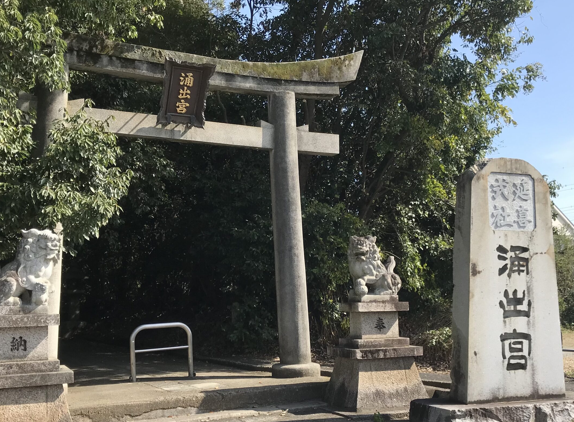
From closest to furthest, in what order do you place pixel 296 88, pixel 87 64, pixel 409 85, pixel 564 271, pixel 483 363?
pixel 483 363, pixel 87 64, pixel 296 88, pixel 409 85, pixel 564 271

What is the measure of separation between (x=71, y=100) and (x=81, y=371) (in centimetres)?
477

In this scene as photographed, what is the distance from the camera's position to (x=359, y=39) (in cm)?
1201

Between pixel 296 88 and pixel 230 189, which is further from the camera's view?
pixel 230 189

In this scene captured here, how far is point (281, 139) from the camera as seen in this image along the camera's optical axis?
8.85m

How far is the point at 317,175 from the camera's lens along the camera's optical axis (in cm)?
1297

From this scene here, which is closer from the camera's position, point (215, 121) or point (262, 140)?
point (262, 140)

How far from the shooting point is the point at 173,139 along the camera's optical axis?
326 inches

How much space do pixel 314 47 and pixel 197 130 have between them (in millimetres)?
5121

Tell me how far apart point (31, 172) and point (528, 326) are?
5.67m

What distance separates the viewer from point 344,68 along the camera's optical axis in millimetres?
9355

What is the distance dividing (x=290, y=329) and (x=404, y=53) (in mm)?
6218

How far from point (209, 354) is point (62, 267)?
6522 mm

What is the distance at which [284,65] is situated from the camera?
29.4ft

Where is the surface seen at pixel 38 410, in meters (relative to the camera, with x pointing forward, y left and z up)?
(5.28, 2.23, -1.80)

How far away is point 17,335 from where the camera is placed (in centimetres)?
532

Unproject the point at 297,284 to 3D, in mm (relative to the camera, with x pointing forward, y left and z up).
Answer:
(8611, -150, -1059)

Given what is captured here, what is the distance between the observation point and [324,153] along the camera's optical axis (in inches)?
369

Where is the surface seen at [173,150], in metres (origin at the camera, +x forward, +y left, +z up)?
(12.75, 2.45, 1.30)

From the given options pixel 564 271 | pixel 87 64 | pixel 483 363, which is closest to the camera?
pixel 483 363

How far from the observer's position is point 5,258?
7689 mm

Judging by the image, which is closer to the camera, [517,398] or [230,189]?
[517,398]

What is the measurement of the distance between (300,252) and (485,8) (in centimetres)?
657
